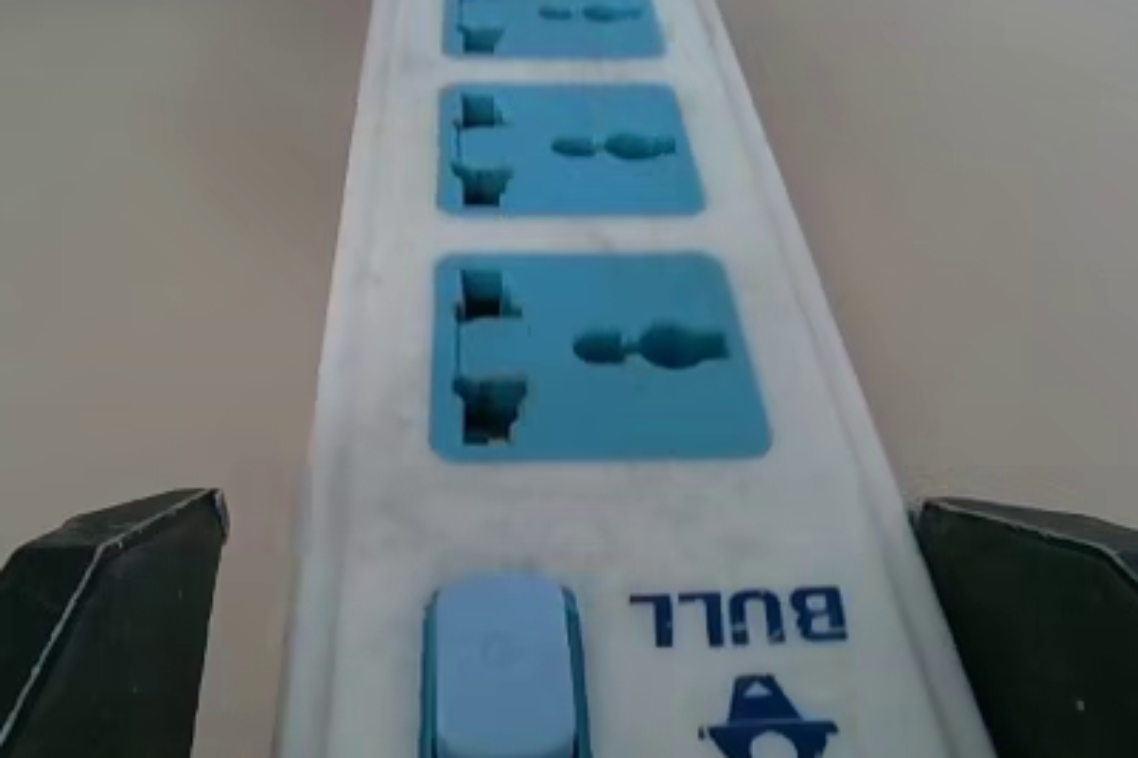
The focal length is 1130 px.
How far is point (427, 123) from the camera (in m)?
0.149
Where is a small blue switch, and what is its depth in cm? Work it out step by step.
Pixel: (506, 685)
Edge pixels: (421, 687), (586, 687)
Span in pixels = 586 - 421 = 165 px
Physical span: about 1.2 cm
Distance = focal length * physical span / span in pixels = 1130 * 1.2 / 165 = 8.2 cm
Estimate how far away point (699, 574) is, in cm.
9.2
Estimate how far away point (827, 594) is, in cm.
9.0
